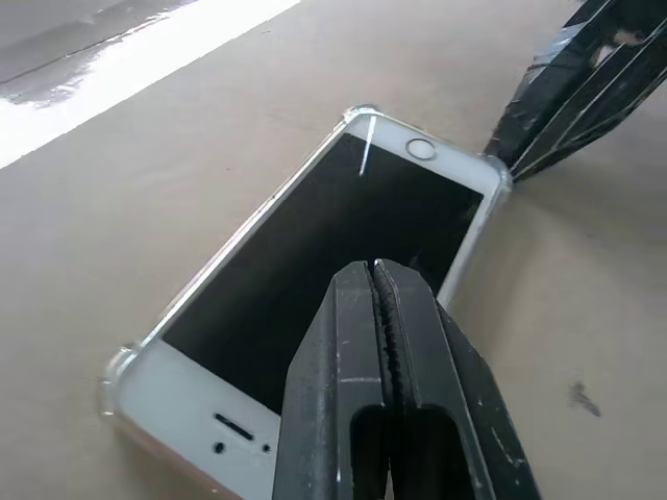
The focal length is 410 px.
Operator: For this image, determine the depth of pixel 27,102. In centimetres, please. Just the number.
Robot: 13.6
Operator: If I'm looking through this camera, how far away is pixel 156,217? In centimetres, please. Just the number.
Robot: 11.5
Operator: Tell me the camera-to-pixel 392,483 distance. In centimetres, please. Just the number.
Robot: 6.1
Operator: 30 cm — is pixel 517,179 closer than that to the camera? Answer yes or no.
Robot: yes
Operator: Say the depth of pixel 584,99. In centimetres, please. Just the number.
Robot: 12.3
